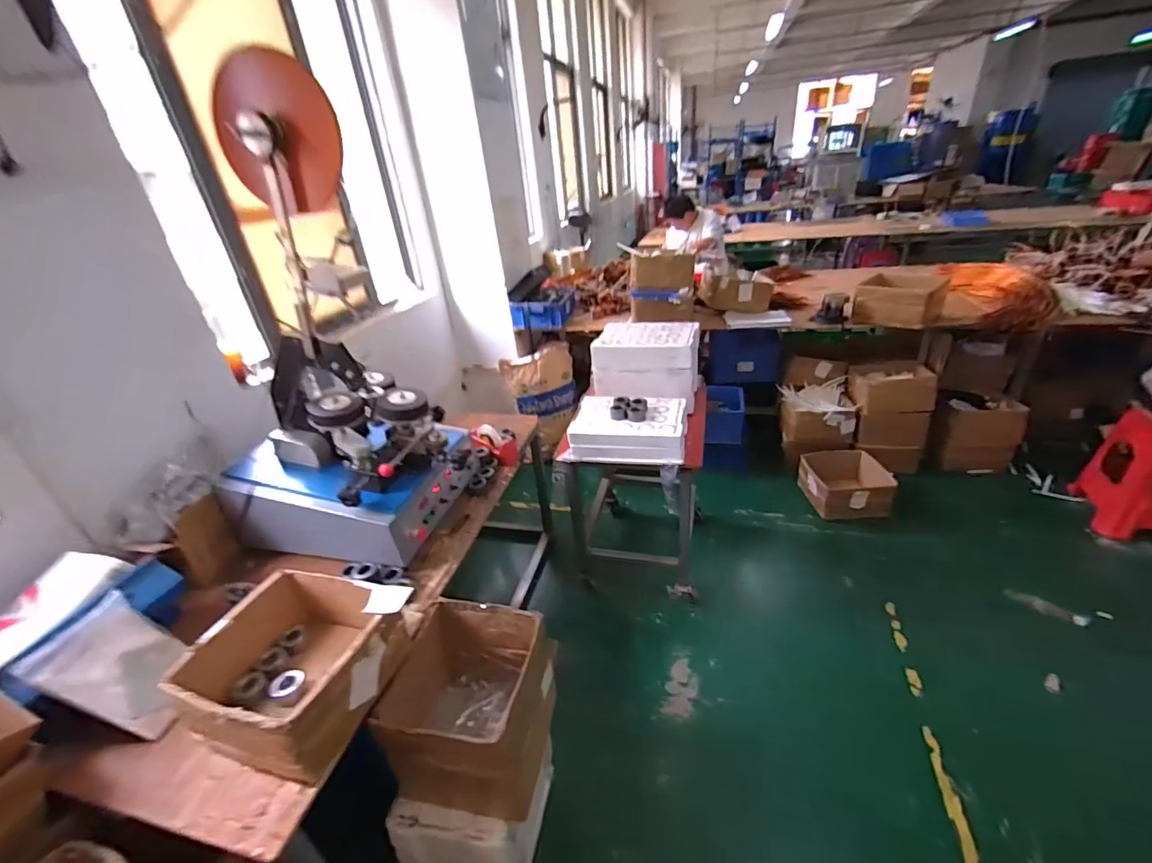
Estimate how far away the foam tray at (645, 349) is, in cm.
191.0
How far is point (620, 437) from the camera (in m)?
1.65
